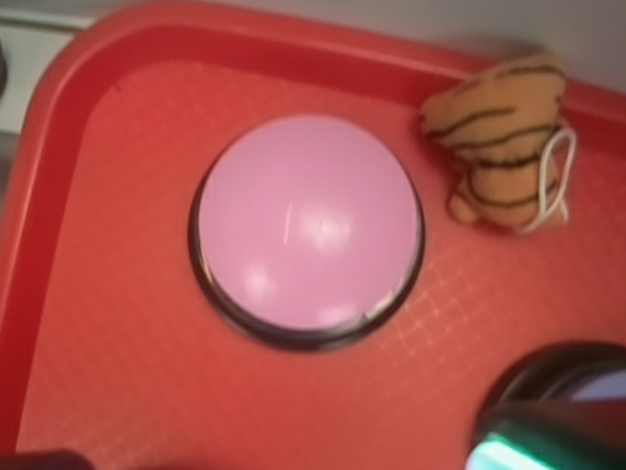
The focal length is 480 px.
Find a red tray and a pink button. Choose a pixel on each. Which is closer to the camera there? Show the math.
Red tray: at (105, 358), depth ≈ 18.3 cm
Pink button: at (307, 216), depth ≈ 15.0 cm
Depths: 15.0 < 18.3
Closer: pink button
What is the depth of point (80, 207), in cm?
18.4
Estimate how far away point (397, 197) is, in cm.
15.0
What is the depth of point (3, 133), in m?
0.193
